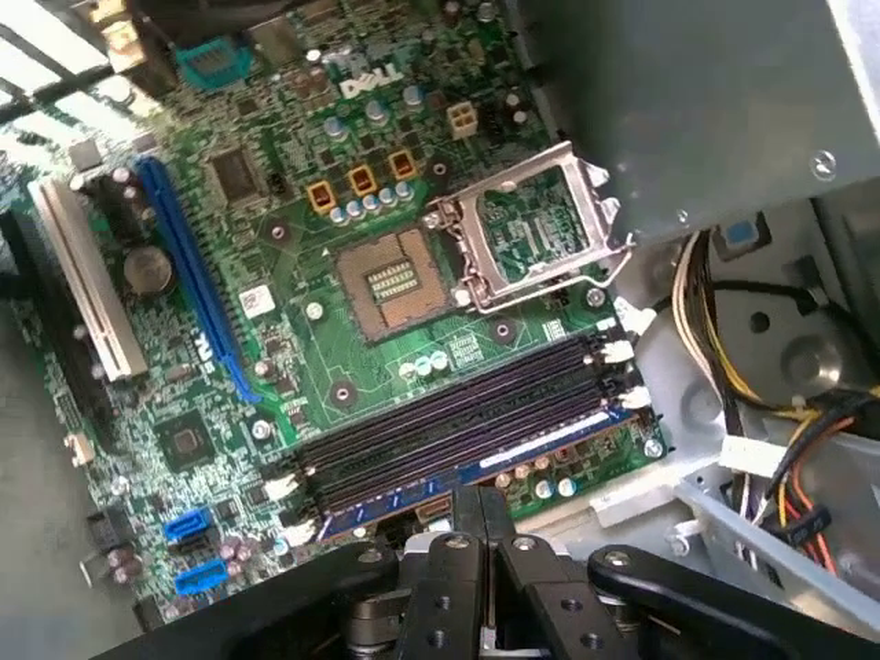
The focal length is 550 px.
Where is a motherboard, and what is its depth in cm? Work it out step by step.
Location: (319, 308)
Endpoints: (41, 369), (607, 202)
Apparent size = √((607 − 41)² + (369 − 202)²) = 590 px
Physical size ≈ 24.7 cm
Distance = focal length × physical size ÷ apparent size = 550 × 24.7 ÷ 590 = 23.0 cm
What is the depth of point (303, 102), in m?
0.231
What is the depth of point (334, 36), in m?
0.230
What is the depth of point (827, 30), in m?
0.098
